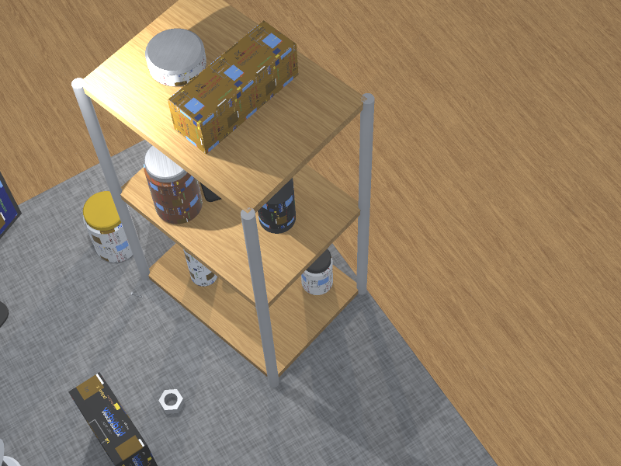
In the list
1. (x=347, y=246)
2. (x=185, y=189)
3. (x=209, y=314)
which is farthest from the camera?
(x=347, y=246)

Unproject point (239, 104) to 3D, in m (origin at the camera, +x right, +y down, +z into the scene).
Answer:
(-0.097, -0.176, 1.467)

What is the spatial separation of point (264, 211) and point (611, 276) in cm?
163.9

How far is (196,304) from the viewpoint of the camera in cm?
202.9

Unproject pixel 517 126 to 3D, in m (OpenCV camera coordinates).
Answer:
(0.641, -0.328, 3.310)

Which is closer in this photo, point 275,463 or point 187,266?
point 275,463

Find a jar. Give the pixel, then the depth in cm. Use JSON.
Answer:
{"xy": [171, 188], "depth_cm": 167.0}

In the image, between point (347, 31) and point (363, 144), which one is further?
point (347, 31)

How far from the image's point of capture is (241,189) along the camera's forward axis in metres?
1.45

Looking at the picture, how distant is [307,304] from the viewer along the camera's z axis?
2.02m

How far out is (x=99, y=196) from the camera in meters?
2.01

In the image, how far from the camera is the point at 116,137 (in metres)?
3.33

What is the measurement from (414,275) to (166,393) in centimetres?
127.1

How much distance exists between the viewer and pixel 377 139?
3.30 metres

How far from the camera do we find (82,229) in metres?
2.14

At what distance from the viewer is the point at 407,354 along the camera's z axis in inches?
78.12

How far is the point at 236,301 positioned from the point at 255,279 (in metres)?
0.46

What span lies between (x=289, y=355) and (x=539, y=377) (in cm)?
115.3
